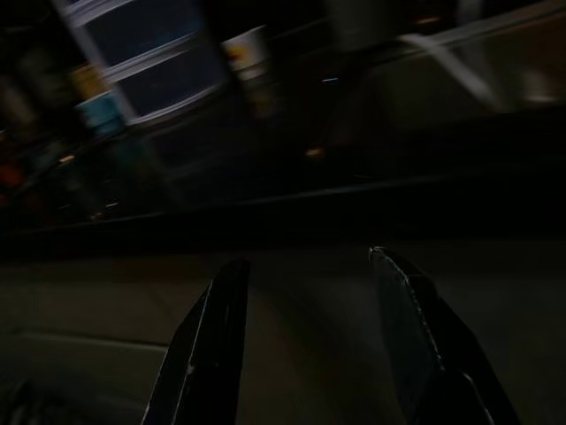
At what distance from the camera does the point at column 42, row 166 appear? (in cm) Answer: The point at column 42, row 166 sits about 78.8 cm away.
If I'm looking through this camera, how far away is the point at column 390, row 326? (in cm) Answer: Its depth is about 8.9 cm.
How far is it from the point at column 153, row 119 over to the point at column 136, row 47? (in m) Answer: It's about 0.133 m.
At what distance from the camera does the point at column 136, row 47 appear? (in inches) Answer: The depth is 25.7 in.
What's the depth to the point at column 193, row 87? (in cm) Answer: Its depth is about 69.8 cm.
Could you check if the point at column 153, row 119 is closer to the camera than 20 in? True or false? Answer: False
